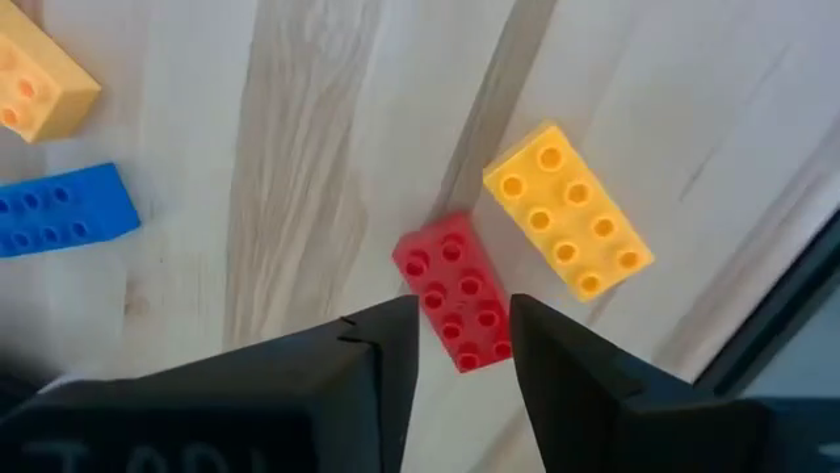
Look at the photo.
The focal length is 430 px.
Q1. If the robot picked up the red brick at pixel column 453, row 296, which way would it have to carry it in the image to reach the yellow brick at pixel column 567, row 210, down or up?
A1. up

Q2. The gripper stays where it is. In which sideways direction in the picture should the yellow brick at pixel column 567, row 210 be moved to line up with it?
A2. left

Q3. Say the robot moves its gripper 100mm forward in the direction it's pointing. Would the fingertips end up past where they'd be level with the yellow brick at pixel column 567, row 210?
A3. yes

